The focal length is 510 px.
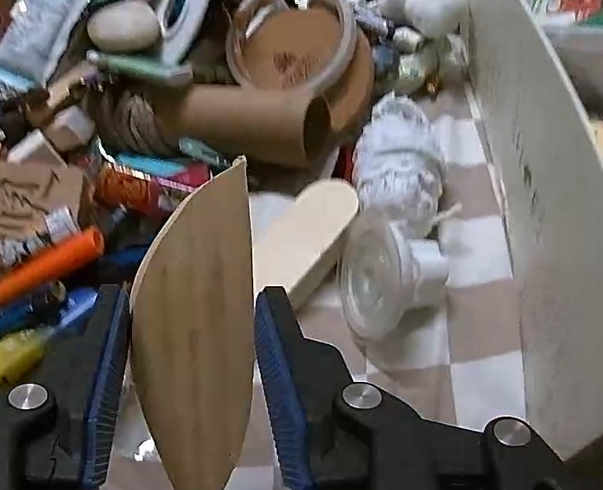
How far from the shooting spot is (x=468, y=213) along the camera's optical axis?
26.1 cm

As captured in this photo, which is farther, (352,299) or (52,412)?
(352,299)

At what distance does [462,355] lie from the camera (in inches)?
8.55

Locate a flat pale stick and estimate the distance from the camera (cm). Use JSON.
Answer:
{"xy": [308, 239], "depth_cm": 24.3}

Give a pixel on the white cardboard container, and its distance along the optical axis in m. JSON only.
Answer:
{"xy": [511, 132], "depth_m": 0.233}

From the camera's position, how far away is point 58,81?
0.31 meters

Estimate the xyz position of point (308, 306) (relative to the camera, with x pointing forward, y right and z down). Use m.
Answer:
(0.242, 0.004, 0.029)

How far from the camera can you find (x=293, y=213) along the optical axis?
0.832ft

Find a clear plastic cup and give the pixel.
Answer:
(383,272)

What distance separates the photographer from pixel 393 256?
0.21m

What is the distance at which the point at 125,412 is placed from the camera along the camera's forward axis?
21.4cm

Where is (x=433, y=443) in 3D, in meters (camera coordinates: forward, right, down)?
(0.078, 0.023, 0.033)

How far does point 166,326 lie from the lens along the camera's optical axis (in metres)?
0.11

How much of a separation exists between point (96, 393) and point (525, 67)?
0.20 metres

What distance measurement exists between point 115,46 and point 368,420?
299 millimetres

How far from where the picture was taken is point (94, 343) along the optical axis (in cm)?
9.2

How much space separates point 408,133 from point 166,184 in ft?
0.44

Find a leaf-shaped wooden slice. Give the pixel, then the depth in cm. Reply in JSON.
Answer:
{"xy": [193, 396], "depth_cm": 10.4}

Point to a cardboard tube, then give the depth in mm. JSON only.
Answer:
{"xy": [255, 120], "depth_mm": 272}

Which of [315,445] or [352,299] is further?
[352,299]

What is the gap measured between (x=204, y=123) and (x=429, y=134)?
0.13 m

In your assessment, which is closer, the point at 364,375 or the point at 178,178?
the point at 364,375
